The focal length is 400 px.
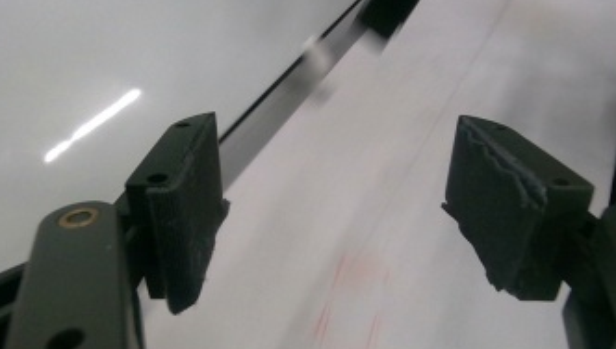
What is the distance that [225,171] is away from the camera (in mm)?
222

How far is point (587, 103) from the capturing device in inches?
11.42

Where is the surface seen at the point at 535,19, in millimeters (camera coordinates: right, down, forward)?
(203, -138, 358)

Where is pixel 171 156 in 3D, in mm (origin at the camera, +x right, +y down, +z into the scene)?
(-29, -4, 86)

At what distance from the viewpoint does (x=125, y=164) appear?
166mm

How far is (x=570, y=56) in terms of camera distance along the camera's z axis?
32.6cm

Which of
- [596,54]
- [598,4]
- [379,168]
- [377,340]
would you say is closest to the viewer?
[377,340]

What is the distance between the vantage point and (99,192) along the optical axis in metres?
0.159

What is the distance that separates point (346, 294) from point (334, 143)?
0.306 ft

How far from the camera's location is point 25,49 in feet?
0.467

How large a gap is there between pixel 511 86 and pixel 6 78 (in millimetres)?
298

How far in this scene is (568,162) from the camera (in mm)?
251

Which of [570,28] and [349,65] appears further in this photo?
[570,28]

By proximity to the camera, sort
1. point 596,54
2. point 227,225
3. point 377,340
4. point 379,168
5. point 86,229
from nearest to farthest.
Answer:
point 86,229 < point 377,340 < point 227,225 < point 379,168 < point 596,54

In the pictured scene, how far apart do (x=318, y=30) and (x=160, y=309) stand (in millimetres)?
185

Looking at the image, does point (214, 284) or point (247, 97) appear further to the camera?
point (247, 97)

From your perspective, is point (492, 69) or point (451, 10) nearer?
point (492, 69)

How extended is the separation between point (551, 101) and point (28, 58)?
1.017 ft

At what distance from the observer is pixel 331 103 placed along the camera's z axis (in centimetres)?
26.4

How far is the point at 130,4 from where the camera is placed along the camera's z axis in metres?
0.171

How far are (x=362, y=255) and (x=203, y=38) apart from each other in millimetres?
131

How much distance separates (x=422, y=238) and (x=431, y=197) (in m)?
0.028

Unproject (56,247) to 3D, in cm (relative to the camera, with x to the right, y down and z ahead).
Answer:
(-4.1, 1.2, 6.6)
